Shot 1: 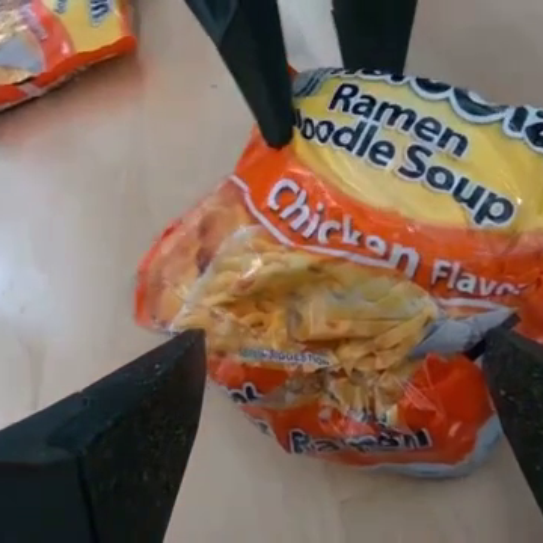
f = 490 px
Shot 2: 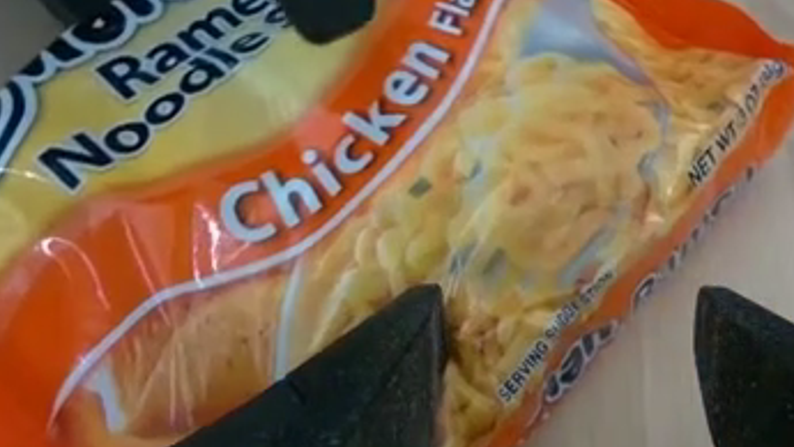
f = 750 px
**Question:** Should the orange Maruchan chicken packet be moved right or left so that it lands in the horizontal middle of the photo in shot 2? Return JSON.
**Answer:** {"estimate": "right"}

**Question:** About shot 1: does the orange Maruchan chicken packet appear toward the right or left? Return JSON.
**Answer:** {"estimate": "right"}

